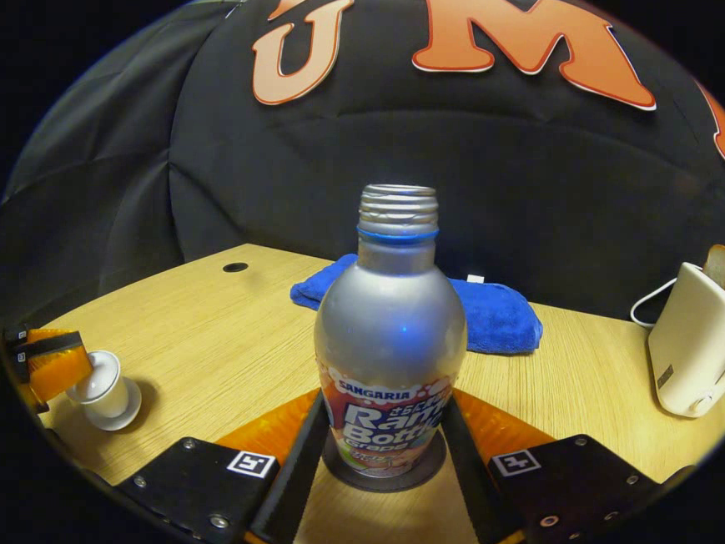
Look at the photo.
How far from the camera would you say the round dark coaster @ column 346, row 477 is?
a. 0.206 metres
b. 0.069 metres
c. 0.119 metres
c
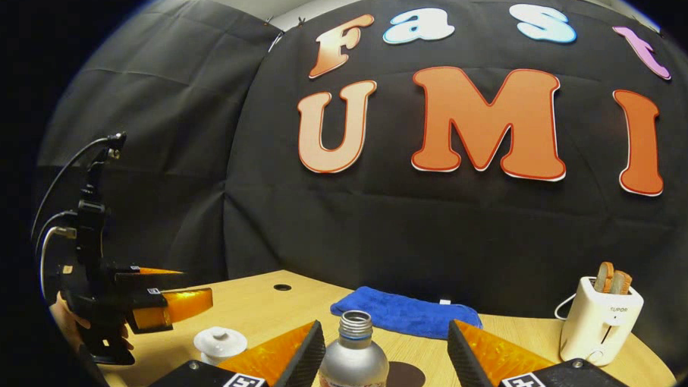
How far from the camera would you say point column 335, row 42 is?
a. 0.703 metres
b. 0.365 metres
a
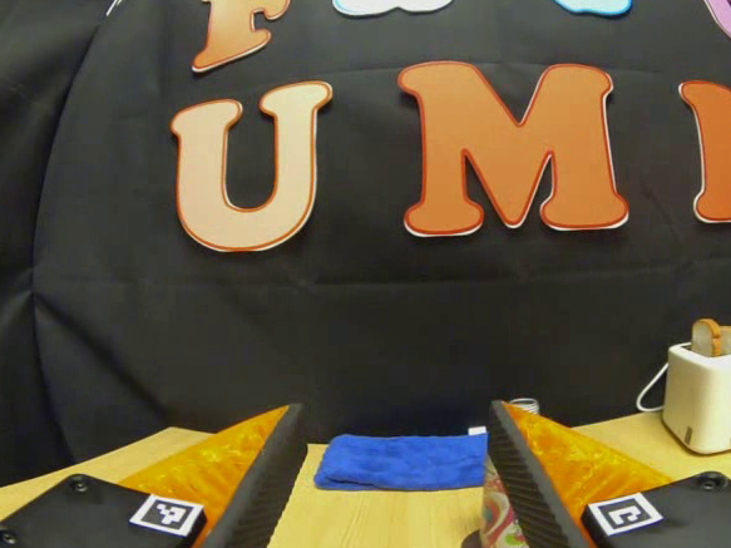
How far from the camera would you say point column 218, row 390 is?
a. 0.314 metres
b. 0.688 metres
b
